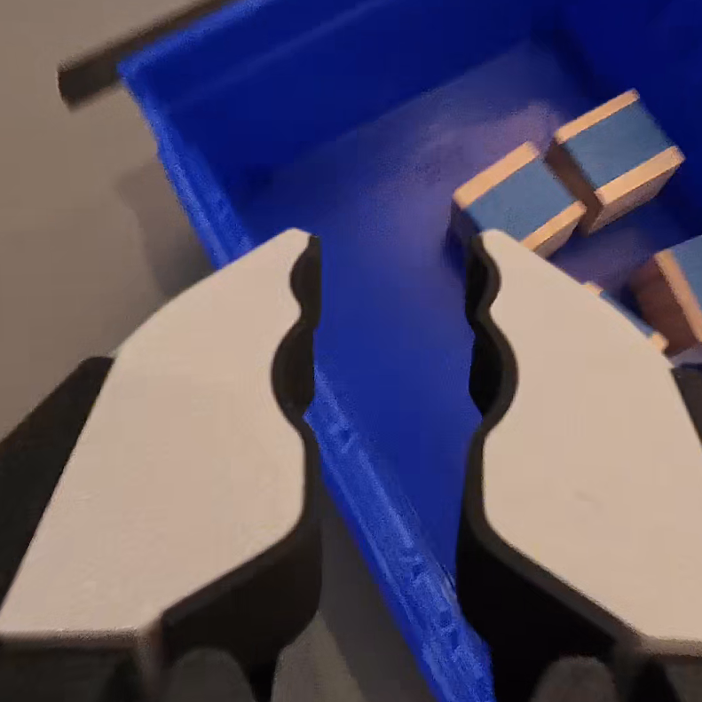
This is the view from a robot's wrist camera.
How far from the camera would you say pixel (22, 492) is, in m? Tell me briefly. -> The distance between the lens and pixel (22, 492) is 0.079 metres.
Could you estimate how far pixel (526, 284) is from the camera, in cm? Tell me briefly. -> Pixel (526, 284) lies at roughly 10.9 centimetres from the camera.
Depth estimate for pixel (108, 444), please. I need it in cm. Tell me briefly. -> Along the camera's viewing axis, pixel (108, 444) is 8.5 centimetres out.
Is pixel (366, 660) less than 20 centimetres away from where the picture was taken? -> No
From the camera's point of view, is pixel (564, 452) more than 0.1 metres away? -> No
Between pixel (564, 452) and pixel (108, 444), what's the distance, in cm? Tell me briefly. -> The real-world distance between pixel (564, 452) and pixel (108, 444) is approximately 5.2 centimetres.
